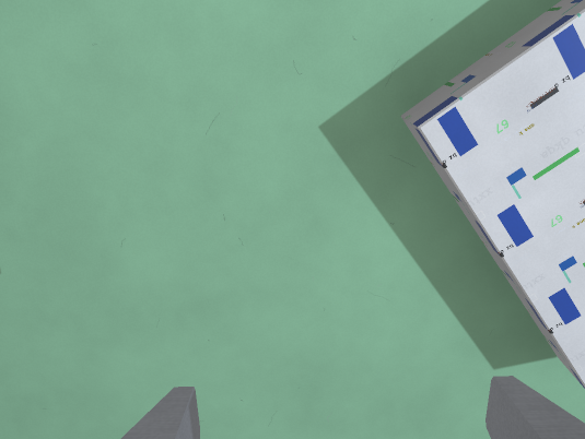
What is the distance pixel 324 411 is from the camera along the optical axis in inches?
11.79

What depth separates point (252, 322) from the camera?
27.6 cm

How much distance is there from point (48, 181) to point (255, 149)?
10.4 cm

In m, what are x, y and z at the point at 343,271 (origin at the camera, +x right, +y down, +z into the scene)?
(0.028, 0.029, 0.266)

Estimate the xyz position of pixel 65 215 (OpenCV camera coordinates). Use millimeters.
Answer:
(-116, -2, 251)

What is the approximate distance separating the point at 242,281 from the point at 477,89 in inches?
5.96

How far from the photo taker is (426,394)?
0.297 metres

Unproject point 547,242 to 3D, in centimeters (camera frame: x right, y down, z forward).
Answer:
(12.0, 1.1, 22.6)

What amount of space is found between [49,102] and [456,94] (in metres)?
0.186

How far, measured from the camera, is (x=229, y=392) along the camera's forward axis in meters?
0.293

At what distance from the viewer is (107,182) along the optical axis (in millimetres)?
245

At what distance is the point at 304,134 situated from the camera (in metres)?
0.239

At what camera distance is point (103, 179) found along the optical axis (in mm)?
244

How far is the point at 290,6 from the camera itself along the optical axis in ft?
0.716

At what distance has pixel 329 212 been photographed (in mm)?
253
